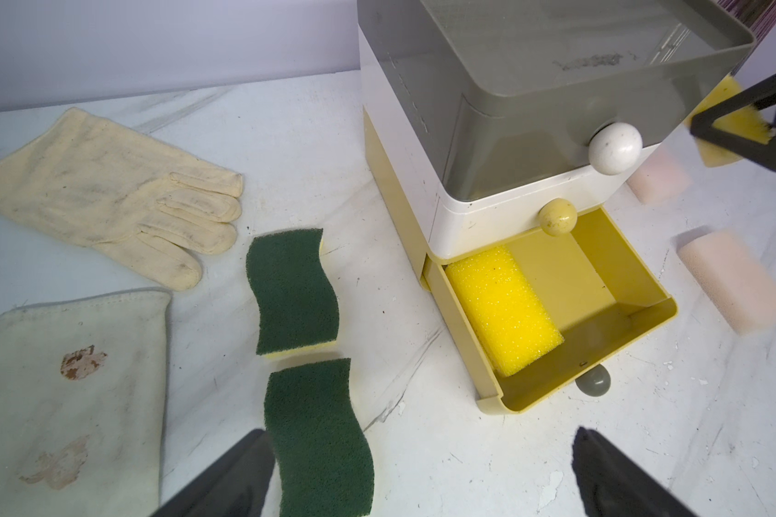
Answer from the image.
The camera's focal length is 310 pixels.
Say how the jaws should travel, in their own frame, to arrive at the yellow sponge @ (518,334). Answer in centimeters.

Right 8.8 centimeters, down 9.7 centimeters and forward 17.7 centimeters.

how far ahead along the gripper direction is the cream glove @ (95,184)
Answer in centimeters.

26.6 centimeters.

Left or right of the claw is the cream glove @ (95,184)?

Left.

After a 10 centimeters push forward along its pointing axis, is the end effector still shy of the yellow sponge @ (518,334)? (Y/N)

Y.

